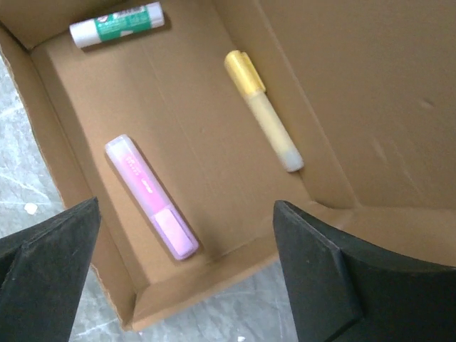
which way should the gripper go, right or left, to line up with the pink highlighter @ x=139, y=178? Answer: left
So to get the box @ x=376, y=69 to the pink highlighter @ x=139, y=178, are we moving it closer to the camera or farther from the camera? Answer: farther
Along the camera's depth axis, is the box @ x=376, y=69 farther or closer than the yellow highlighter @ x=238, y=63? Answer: closer
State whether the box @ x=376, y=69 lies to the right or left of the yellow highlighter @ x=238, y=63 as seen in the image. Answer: right
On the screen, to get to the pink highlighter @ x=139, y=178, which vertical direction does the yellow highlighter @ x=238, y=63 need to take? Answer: down
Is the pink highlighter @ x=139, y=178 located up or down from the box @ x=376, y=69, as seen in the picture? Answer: down
